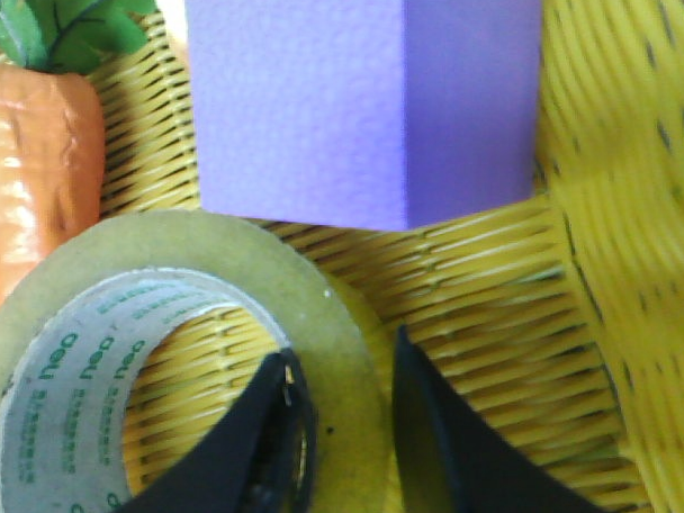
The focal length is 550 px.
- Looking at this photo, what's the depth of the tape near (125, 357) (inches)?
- 6.4 inches from the camera.
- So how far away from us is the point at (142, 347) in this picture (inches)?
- Looks like 6.6 inches.
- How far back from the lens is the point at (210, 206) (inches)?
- It's roughly 4.5 inches from the lens.
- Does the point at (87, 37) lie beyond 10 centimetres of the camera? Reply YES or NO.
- YES
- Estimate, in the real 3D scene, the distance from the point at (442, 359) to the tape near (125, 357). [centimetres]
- It's about 9.2 centimetres.
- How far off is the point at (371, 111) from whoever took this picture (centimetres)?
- Looks like 8.9 centimetres.
